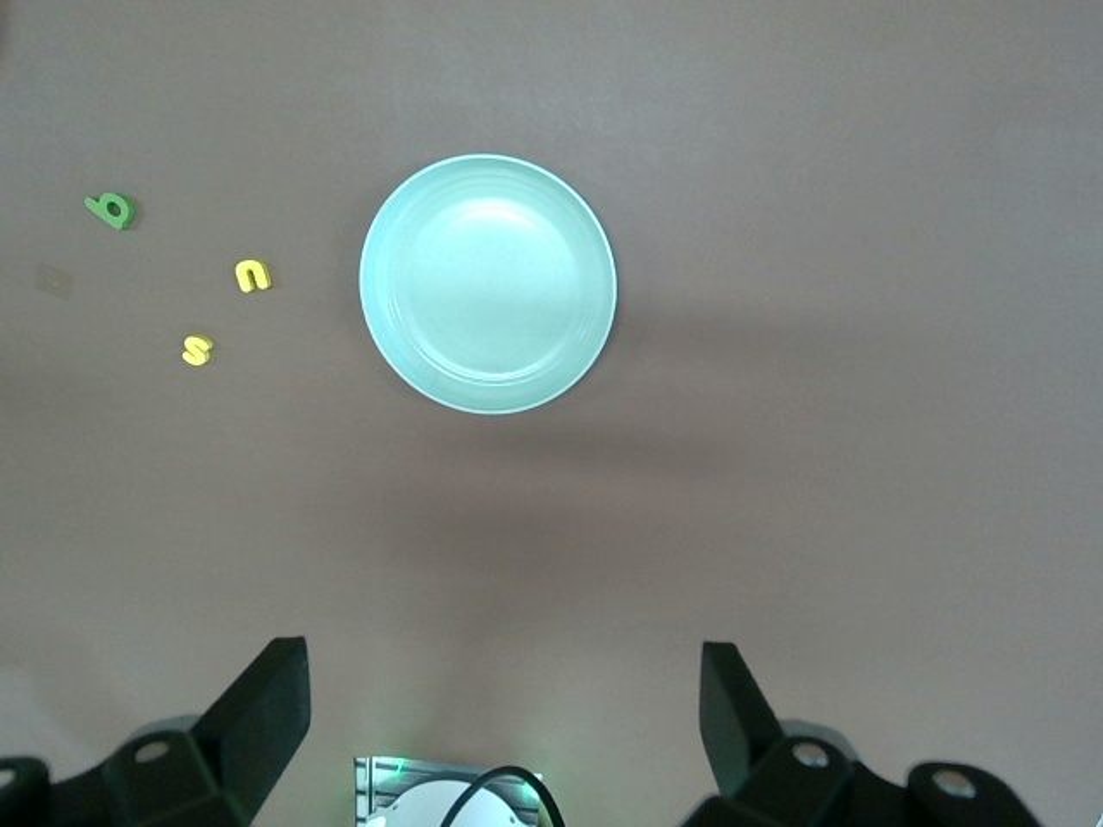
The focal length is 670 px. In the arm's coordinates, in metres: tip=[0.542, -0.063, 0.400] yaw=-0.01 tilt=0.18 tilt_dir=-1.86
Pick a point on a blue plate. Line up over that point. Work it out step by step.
Blue plate: at (488, 274)
Where the gripper would land: (560, 350)
Offset right in the picture ≈ -0.057 m
Offset up in the picture ≈ 0.060 m
Picture right, in the arm's axes = (cos(yaw), sin(yaw)) = (cos(-0.01), sin(-0.01)) = (1.000, -0.010)
Picture up, in the arm's axes = (-sin(yaw), cos(yaw)) = (0.010, 1.000)
Move = offset right × picture right + offset up × picture up = -0.057 × (1.000, -0.010) + 0.060 × (0.010, 1.000) = (-0.056, 0.061) m
Target = tip + move = (0.542, -0.063) + (-0.056, 0.061) = (0.486, -0.002) m
Distance to move = √((-0.056)² + 0.061²) = 0.083 m
Lined up before moving (within 0.02 m)? 0.083 ≥ 0.02, so no
